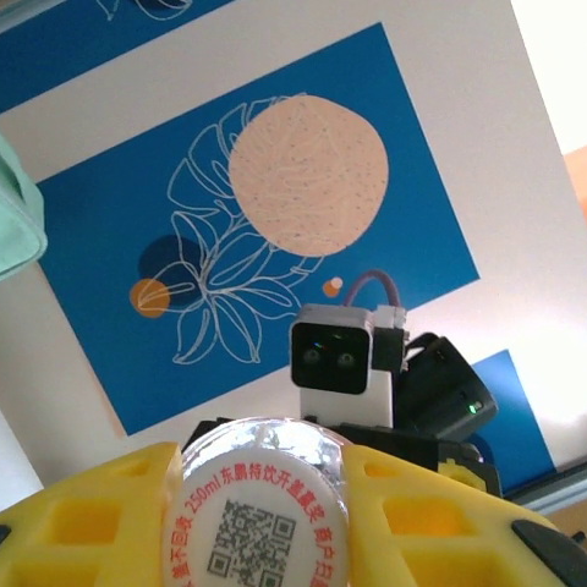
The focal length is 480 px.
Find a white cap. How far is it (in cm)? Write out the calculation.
Pixel: (257, 506)
Endpoints: (176, 502), (344, 502)
Size in pixels = 344 − 176 = 168 px
True size ≈ 2.4 cm
Depth = focal length × true size / size in pixels = 480 × 2.4 / 168 = 6.9 cm
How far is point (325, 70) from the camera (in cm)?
69.9
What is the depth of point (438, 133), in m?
0.715
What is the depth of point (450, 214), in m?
0.732
